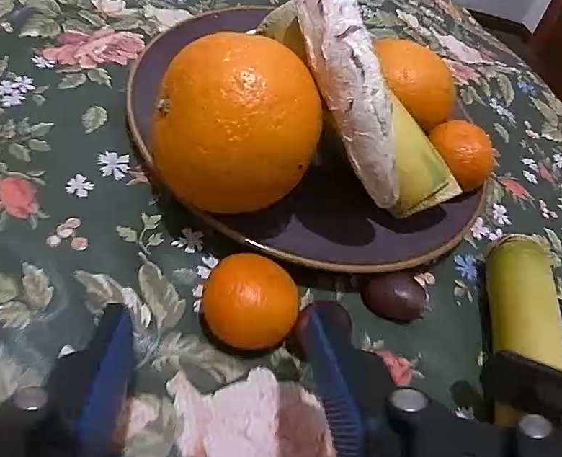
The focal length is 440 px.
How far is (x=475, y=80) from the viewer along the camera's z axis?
0.31m

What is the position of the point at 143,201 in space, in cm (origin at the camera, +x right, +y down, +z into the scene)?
(-5.5, -1.1, 17.2)

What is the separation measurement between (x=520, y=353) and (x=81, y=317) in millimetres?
160

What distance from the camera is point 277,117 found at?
13.5cm

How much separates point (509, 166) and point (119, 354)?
25.7 cm

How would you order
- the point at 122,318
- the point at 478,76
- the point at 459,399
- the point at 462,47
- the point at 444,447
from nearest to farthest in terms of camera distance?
the point at 444,447 < the point at 122,318 < the point at 459,399 < the point at 478,76 < the point at 462,47

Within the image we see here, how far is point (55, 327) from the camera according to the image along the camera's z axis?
0.434 ft

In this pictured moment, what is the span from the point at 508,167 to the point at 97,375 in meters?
0.26

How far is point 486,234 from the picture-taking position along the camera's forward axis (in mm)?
214

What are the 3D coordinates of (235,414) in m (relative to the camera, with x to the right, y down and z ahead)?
(-0.014, 0.061, 0.136)

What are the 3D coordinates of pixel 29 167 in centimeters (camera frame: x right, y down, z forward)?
(-10.3, -2.4, 16.0)

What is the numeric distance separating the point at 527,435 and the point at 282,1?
0.37 m

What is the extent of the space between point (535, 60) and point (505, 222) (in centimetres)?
218.3

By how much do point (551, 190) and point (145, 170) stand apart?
0.26 meters

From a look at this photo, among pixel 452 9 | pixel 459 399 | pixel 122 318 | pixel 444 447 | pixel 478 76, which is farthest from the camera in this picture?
pixel 452 9

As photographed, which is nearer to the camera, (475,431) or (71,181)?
(475,431)

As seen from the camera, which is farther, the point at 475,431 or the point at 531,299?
the point at 531,299

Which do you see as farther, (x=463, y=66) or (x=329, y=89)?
(x=463, y=66)

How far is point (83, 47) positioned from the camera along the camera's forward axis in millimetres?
233

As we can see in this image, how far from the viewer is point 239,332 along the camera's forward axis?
0.14m

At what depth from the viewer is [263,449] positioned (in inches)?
5.12

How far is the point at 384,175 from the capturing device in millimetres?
152

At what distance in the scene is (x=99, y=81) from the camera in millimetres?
208
